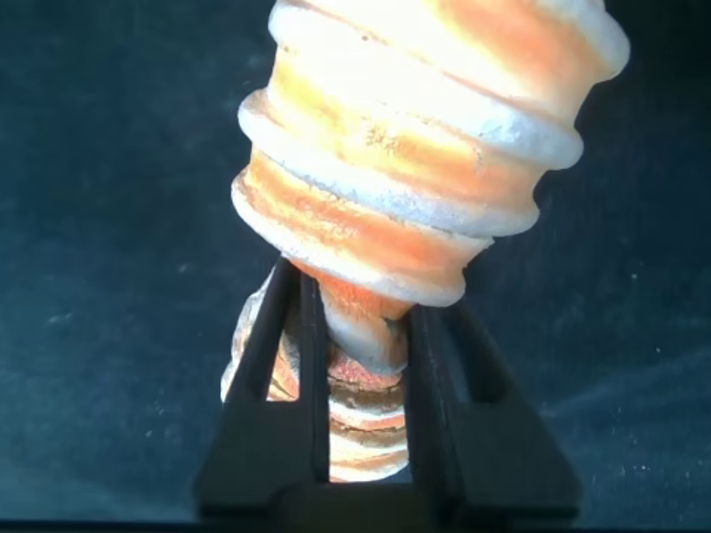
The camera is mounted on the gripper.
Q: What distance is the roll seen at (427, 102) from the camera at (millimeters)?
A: About 76 millimeters.
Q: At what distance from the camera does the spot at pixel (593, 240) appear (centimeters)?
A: About 13.1 centimeters.
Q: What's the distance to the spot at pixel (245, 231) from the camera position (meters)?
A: About 0.133 meters.
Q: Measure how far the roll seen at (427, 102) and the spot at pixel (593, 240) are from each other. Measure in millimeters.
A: About 77 millimeters.
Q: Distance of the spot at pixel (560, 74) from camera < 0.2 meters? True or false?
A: True.
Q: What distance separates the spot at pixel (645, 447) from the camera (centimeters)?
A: About 18.1 centimeters.
